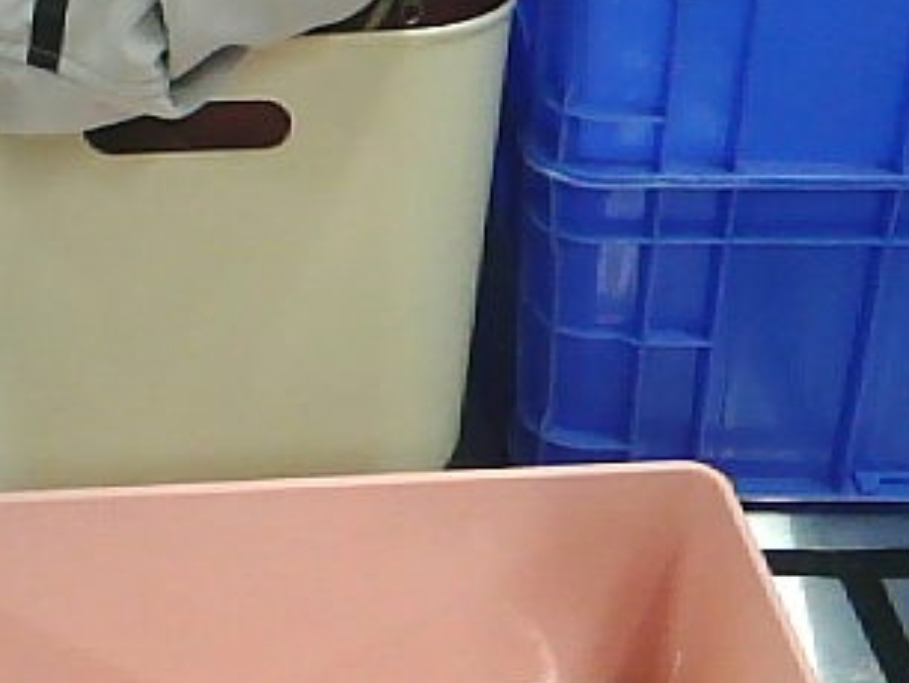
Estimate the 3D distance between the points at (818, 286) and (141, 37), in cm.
32.3
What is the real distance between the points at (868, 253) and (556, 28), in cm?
16.1
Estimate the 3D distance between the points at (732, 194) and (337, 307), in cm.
16.3
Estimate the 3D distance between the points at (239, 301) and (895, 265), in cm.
27.1
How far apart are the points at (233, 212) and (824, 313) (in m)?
0.252
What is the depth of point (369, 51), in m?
0.538
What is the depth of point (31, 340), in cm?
58.3
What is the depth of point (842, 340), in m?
0.618
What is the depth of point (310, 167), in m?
0.559
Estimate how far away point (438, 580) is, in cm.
52.8
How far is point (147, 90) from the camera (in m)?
0.442
